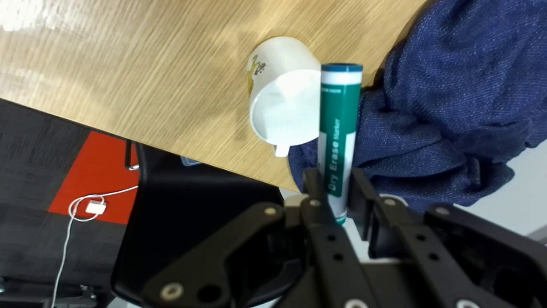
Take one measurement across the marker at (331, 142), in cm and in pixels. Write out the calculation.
True size ≈ 1.8 cm
Edges: (318, 141), (354, 145)
Size in the image = √((354 − 318)² + (145 − 141)²) = 36 px
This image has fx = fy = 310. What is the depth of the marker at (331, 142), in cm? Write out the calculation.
Depth = focal length × true size / size in the image = 310 × 1.8 / 36 = 15.5 cm
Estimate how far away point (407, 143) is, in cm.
37.8
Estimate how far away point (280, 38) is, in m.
0.322
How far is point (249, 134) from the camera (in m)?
0.425
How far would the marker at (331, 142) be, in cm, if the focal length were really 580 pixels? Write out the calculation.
Depth = focal length × true size / size in the image = 580 × 1.8 / 36 = 29.0 cm
